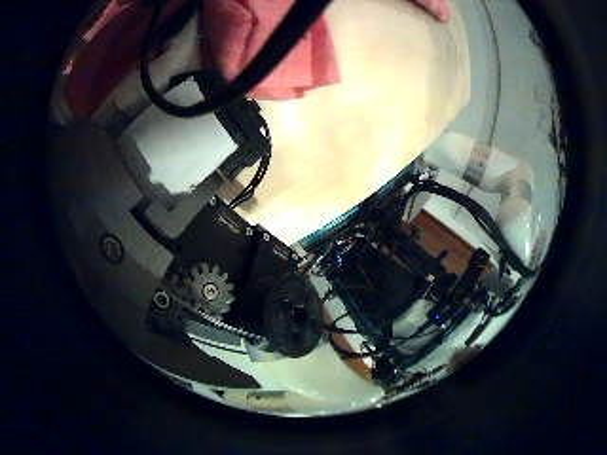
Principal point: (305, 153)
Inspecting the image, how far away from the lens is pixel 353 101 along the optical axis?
0.354 ft

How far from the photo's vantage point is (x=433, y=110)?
0.180 meters

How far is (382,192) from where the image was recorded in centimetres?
28.4

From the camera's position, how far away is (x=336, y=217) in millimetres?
161

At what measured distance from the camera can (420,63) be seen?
0.128m

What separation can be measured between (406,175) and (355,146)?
0.282 metres

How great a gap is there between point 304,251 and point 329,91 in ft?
0.889

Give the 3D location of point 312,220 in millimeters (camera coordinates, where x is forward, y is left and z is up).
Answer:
(143, -7, -71)

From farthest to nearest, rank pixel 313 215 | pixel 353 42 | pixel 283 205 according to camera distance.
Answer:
1. pixel 313 215
2. pixel 283 205
3. pixel 353 42

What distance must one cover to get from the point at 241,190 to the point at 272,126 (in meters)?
0.051

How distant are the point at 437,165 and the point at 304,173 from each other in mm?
349

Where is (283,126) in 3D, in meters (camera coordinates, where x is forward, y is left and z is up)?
(0.092, 0.014, 0.018)

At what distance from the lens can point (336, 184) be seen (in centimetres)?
13.6

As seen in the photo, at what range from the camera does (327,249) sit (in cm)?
29.3

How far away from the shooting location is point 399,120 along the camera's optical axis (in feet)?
0.470

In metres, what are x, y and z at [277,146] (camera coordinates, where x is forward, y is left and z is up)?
(0.096, 0.019, 0.005)

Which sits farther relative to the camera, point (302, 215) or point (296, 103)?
point (302, 215)

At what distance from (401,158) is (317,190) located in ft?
0.437

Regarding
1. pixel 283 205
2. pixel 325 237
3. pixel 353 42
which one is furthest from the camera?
pixel 325 237

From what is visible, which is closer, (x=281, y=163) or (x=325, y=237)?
(x=281, y=163)

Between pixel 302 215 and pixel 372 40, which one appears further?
pixel 302 215

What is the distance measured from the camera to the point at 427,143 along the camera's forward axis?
207mm
